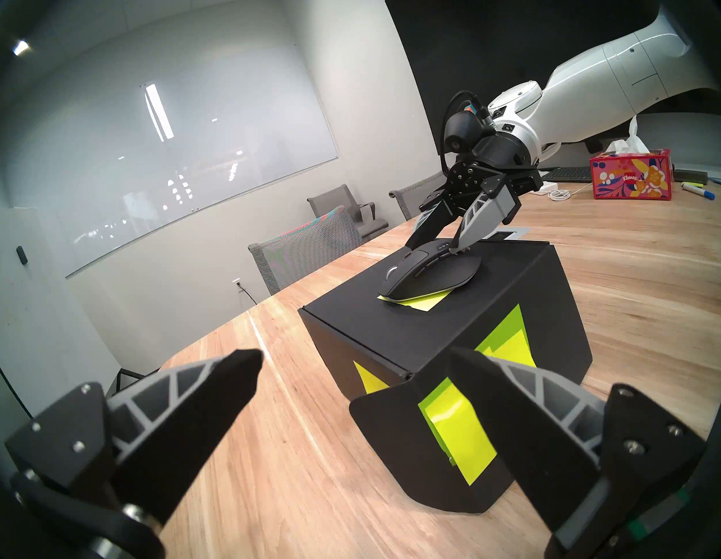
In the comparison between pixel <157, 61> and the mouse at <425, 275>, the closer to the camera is the mouse at <425, 275>.
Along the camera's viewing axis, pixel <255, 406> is 1.5 feet out.
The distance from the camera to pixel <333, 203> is 9.0 feet.
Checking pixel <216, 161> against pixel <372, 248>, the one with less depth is pixel <372, 248>.
